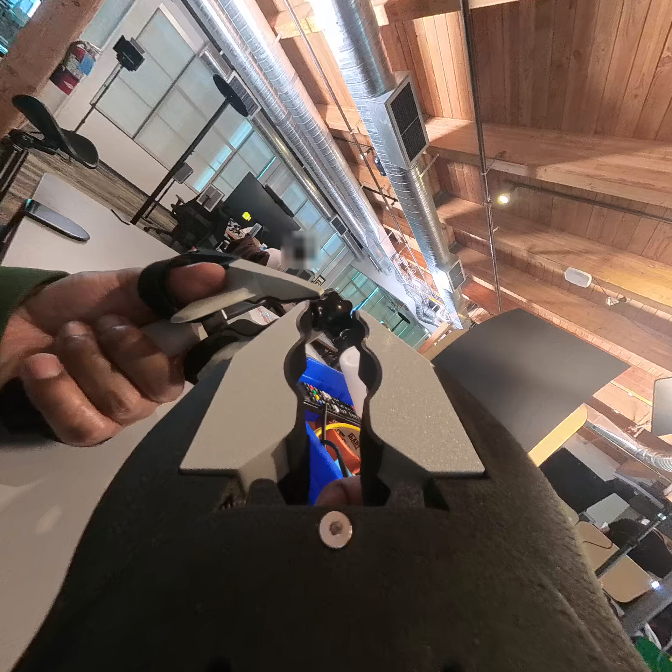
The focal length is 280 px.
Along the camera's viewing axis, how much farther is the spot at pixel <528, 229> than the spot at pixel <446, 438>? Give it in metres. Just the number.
3.45
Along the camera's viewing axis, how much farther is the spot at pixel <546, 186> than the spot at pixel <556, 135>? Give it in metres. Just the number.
0.54
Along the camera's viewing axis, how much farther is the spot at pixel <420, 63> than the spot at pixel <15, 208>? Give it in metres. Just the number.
0.91
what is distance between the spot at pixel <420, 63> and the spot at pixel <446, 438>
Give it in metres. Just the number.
4.05
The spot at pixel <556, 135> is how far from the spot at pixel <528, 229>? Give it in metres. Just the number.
1.26
